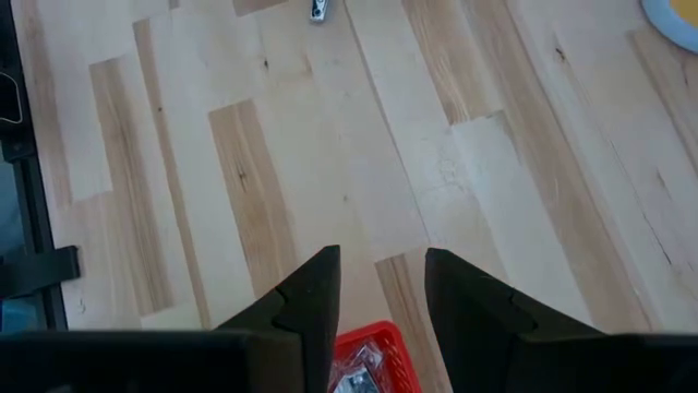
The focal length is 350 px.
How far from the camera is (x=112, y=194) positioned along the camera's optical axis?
276 mm

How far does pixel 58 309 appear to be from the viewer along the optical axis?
10.35 inches

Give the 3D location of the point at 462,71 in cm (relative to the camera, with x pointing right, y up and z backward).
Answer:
(8.9, 10.0, -27.8)

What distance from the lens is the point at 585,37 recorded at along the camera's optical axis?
27.8cm

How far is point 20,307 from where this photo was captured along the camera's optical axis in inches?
10.44

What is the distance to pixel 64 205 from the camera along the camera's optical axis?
27.6cm

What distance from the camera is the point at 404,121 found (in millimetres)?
274

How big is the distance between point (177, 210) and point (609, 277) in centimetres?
32.0

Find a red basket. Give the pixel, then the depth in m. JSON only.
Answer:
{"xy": [365, 360], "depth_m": 0.232}

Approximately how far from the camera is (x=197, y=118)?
283 millimetres

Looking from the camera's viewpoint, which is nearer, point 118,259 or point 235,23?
point 118,259

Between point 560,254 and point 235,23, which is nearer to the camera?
point 560,254

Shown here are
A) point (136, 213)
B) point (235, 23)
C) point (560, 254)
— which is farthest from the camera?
point (235, 23)

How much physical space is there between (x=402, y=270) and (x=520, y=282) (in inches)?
3.29

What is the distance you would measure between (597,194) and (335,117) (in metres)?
0.203

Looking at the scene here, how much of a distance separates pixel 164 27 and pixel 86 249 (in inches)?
7.53

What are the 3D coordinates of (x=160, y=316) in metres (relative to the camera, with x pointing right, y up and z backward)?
(-0.139, -0.087, -0.259)

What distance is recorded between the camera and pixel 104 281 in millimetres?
265
